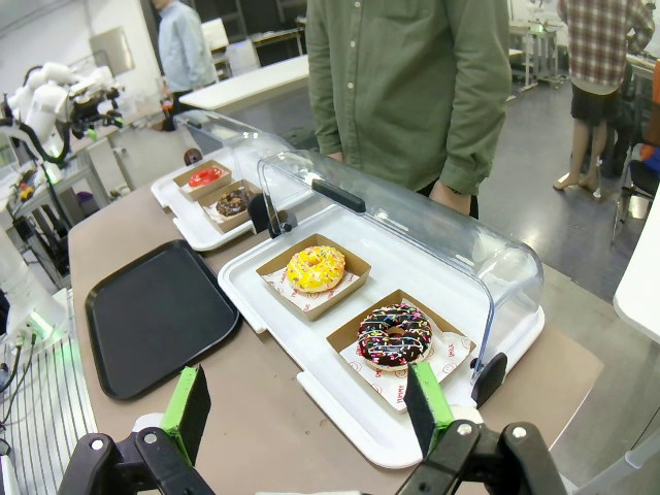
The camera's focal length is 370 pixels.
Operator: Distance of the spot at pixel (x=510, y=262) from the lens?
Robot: The spot at pixel (x=510, y=262) sits about 0.333m away.
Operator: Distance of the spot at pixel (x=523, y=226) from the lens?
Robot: The spot at pixel (x=523, y=226) sits about 1.808m away.
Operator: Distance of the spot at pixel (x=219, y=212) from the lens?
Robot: The spot at pixel (x=219, y=212) sits about 0.788m away.
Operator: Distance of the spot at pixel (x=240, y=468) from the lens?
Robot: The spot at pixel (x=240, y=468) sits about 0.378m away.
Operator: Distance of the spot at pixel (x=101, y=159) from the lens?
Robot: The spot at pixel (x=101, y=159) sits about 3.211m away.
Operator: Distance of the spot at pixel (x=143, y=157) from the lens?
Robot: The spot at pixel (x=143, y=157) sits about 3.502m away.
